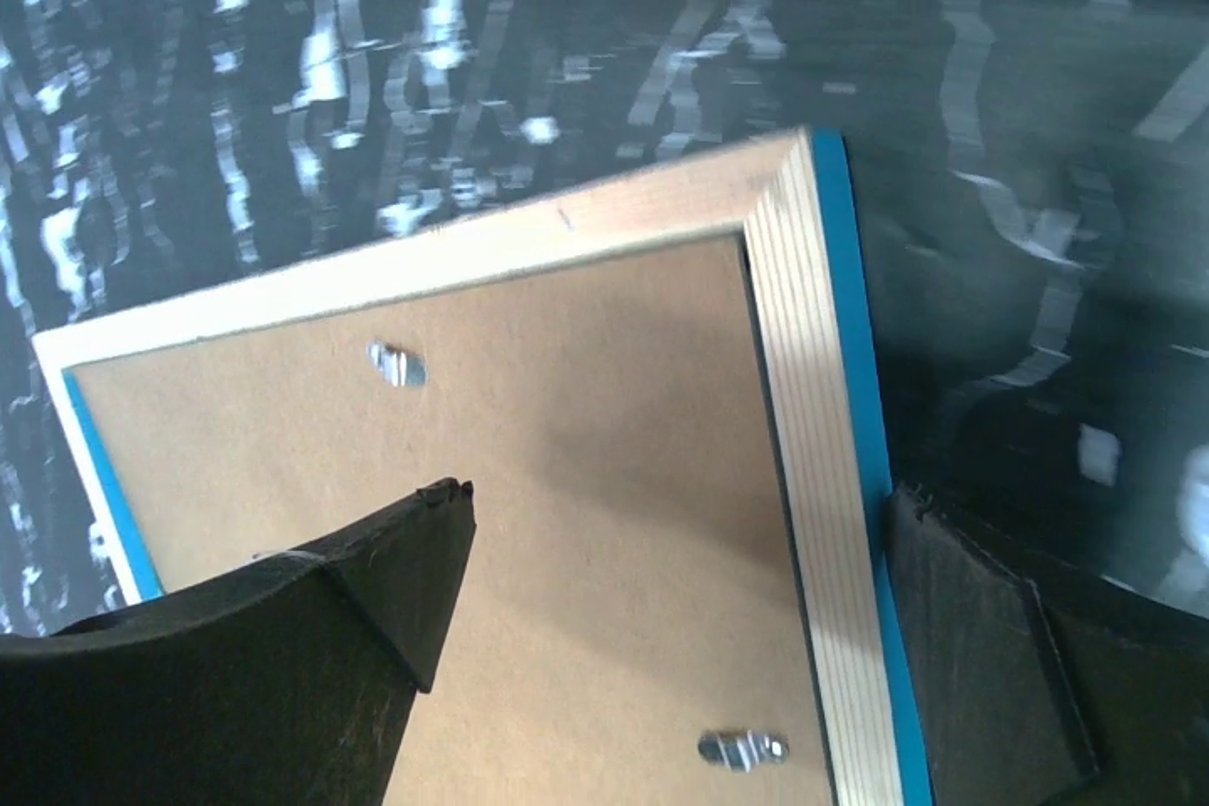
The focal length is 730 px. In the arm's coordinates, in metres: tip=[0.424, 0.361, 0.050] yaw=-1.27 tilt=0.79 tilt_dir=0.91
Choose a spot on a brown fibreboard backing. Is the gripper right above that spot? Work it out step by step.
Brown fibreboard backing: pixel (627, 645)
Where the gripper would land: (715, 470)
Gap right in the image ≈ -0.027 m
Gap up in the image ≈ -0.054 m
Image right, in the arm's axes = (cos(yaw), sin(yaw)) = (cos(-1.27), sin(-1.27)) = (0.296, -0.955)
Image up, in the arm's axes = (-sin(yaw), cos(yaw)) = (0.955, 0.296)
Move = gap right × image right + gap up × image up = -0.027 × (0.296, -0.955) + (-0.054) × (0.955, 0.296) = (-0.060, 0.010) m
Target = tip + move = (0.424, 0.361) + (-0.060, 0.010) = (0.364, 0.371) m
Length of the move = √((-0.060)² + 0.010²) = 0.061 m
Lined up (within 0.02 m)? 0.061 ≥ 0.02, so no
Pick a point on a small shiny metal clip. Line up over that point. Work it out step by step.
Small shiny metal clip: pixel (398, 365)
Where the gripper would land: (715, 470)
Gap right in the image ≈ -0.105 m
Gap up in the image ≈ 0.015 m
Image right, in the arm's axes = (cos(yaw), sin(yaw)) = (cos(-1.27), sin(-1.27)) = (0.296, -0.955)
Image up, in the arm's axes = (-sin(yaw), cos(yaw)) = (0.955, 0.296)
Move = gap right × image right + gap up × image up = -0.105 × (0.296, -0.955) + 0.015 × (0.955, 0.296) = (-0.017, 0.105) m
Target = tip + move = (0.424, 0.361) + (-0.017, 0.105) = (0.407, 0.466) m
Length of the move = √((-0.017)² + 0.105²) = 0.106 m
Lined up already (within 0.02 m)? 0.106 ≥ 0.02, so no
